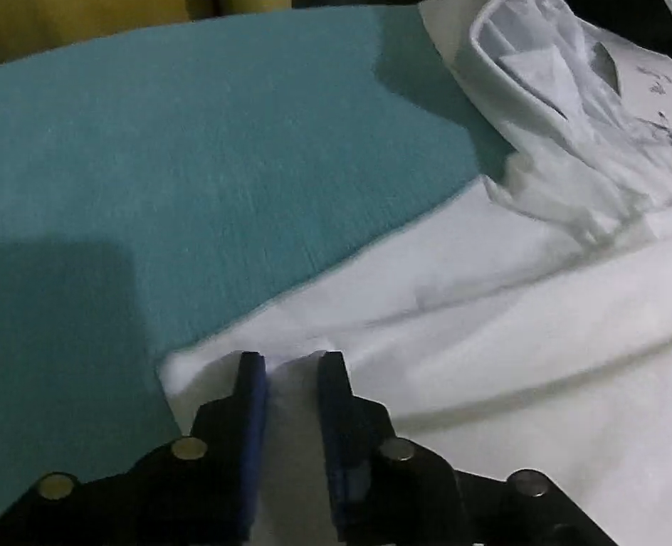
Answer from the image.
depth of the spot at x=263, y=6
Use metres. Format: JSON
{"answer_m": 0.251}
From the camera, how far is the garment seen at x=616, y=354? Use metres. Format: JSON
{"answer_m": 0.135}
What distance is there between the spot at x=47, y=488 and the garment seen at x=616, y=354? Use metres. Format: JSON
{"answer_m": 0.172}
Could you estimate how far the spot at x=497, y=62 is from the camera? Use metres. Format: JSON
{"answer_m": 0.165}
Which of the spot at x=231, y=348 or the spot at x=47, y=488 is the shorter distance from the camera? Format: JSON
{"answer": "spot at x=47, y=488"}
How much extra distance from the camera does the spot at x=183, y=193 have compared with the spot at x=438, y=512? Use metres. Format: JSON
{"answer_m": 0.082}
